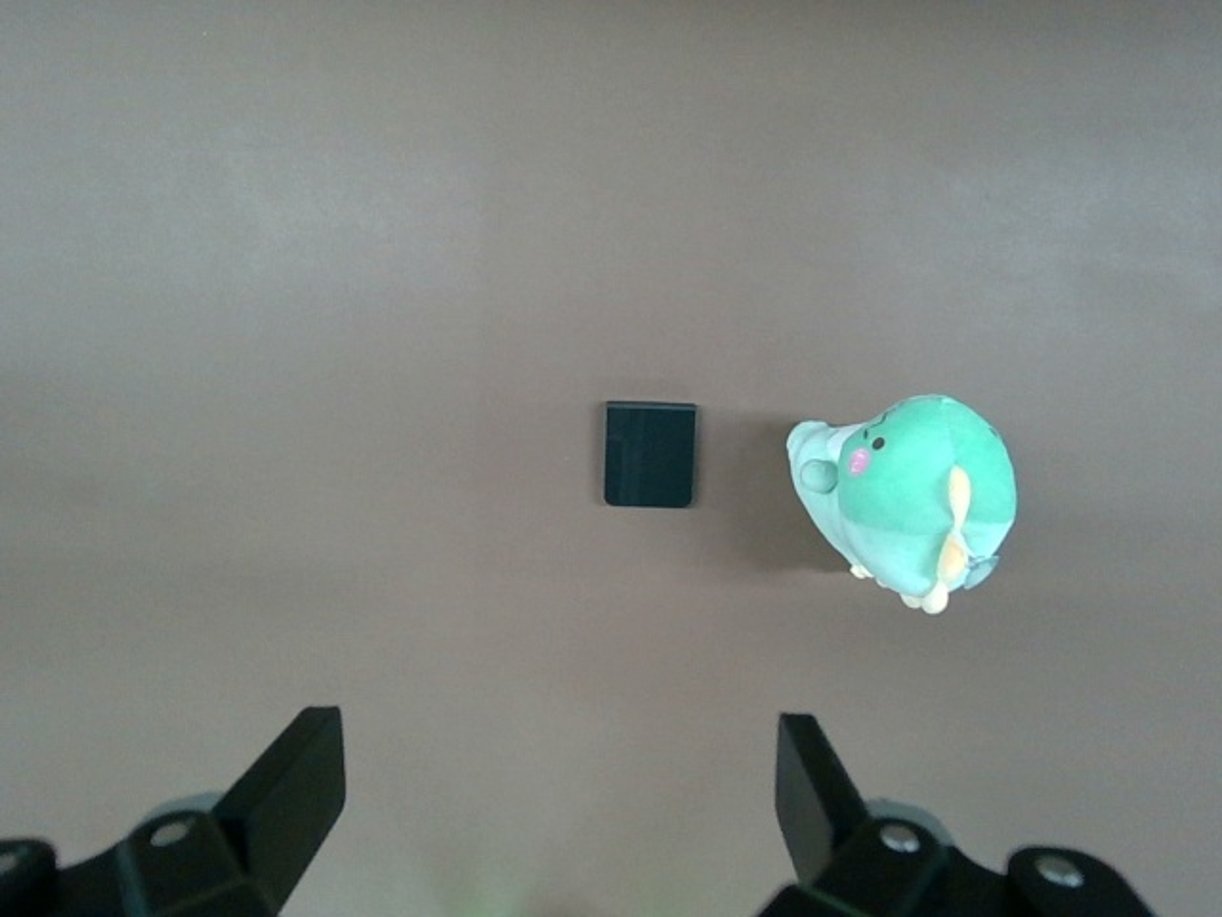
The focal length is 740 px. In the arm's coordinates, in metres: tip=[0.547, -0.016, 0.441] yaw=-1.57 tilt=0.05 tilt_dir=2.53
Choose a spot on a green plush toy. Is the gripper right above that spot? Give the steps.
Green plush toy: pixel (909, 491)
Where the gripper would land: (612, 451)
Gap right in the image ≈ 0.176 m
Gap up in the image ≈ 0.000 m
Image right, in the arm's axes = (cos(yaw), sin(yaw)) = (cos(-1.57), sin(-1.57)) = (0.001, -1.000)
Image up, in the arm's axes = (-sin(yaw), cos(yaw)) = (1.000, 0.001)
Move = gap right × image right + gap up × image up = 0.176 × (0.001, -1.000) + 0.000 × (1.000, 0.001) = (0.000, -0.176) m
New position = tip + move = (0.547, -0.016) + (0.000, -0.176) = (0.547, -0.192) m
Distance to move = √(0.000² + (-0.176)²) = 0.176 m
Lined up (within 0.02 m)? 0.176 ≥ 0.02, so no
